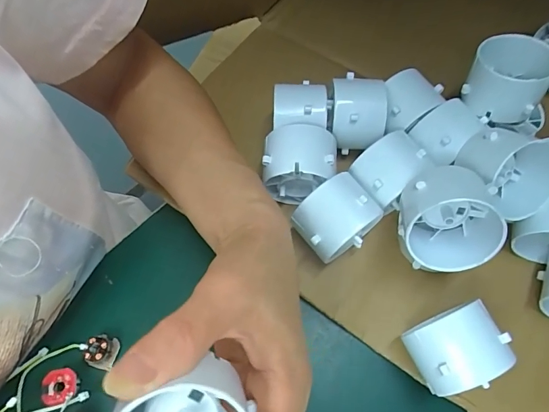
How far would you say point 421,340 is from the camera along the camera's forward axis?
213mm

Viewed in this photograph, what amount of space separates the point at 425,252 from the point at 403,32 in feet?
1.098

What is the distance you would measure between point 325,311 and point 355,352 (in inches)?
1.24

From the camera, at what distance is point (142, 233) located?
0.289 m

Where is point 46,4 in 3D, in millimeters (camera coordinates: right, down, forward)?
(-106, -94, 185)

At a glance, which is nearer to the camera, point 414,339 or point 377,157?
point 414,339

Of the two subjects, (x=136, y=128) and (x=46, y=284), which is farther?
(x=136, y=128)

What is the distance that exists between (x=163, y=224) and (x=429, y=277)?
0.189m

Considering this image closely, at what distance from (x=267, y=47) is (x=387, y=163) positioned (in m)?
0.197

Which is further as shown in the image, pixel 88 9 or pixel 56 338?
pixel 56 338

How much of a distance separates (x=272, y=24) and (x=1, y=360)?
330 mm

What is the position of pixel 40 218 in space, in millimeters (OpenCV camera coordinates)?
(-107, 6, 182)

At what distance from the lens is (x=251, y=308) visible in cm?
15.7

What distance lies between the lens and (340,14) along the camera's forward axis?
1.426ft

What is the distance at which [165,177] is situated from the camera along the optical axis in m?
0.259

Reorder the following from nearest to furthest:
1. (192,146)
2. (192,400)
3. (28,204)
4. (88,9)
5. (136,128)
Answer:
(192,400), (28,204), (88,9), (192,146), (136,128)

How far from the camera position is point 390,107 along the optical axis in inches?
10.37

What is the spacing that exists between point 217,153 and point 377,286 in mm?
134

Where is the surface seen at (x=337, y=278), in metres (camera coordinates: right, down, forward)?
(0.042, 0.048, 0.264)

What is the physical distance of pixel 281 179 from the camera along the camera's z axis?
0.251 m

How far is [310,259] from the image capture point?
0.887 ft

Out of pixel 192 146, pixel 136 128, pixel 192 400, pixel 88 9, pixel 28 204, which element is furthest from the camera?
pixel 136 128

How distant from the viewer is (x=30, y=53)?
202 millimetres
